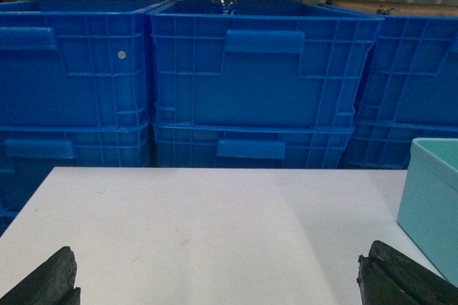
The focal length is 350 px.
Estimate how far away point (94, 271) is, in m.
0.345
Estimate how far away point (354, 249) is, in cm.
37.5
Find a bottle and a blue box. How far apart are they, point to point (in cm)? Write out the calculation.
Bottle: pixel (224, 2), depth ≈ 75.0 cm
Blue box: pixel (281, 62), depth ≈ 48.3 cm
Difference in the image plane ≈ 23.1 cm
Depth difference = 75.0 - 48.3 = 26.7 cm
Straight-line distance = √(difference in the image plane² + depth difference²) = √(23.1² + 26.7²) = 35.3 cm
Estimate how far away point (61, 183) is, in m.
0.486
